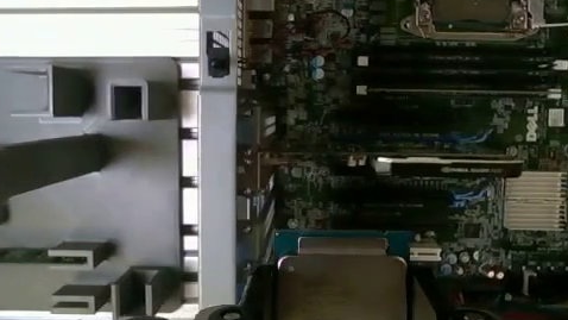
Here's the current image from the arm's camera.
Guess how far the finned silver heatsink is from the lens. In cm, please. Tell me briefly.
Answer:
I'd say 35.3 cm.
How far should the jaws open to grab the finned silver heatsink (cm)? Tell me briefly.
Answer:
That'd be about 4.6 cm.
